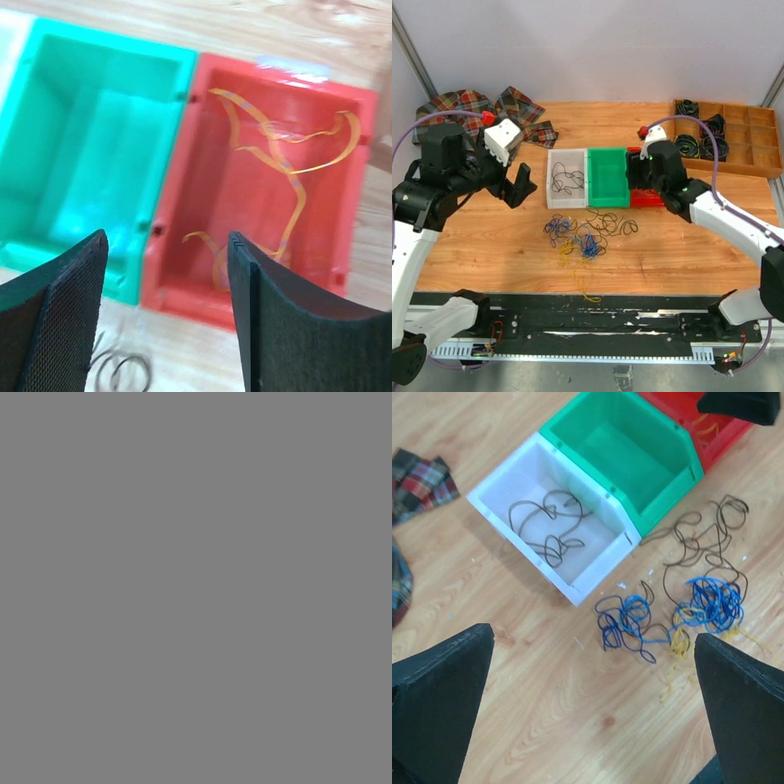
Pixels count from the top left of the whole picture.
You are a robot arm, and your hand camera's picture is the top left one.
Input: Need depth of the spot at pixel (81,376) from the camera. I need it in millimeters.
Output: The depth is 109 mm.
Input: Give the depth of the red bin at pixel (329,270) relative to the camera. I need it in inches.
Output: That's 8.5 in.
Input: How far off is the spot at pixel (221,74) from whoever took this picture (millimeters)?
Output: 239 mm from the camera.
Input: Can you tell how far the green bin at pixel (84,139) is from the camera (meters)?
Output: The depth is 0.307 m.
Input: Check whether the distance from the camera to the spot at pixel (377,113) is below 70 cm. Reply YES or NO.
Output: YES.
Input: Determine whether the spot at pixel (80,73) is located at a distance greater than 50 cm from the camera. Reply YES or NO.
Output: NO.
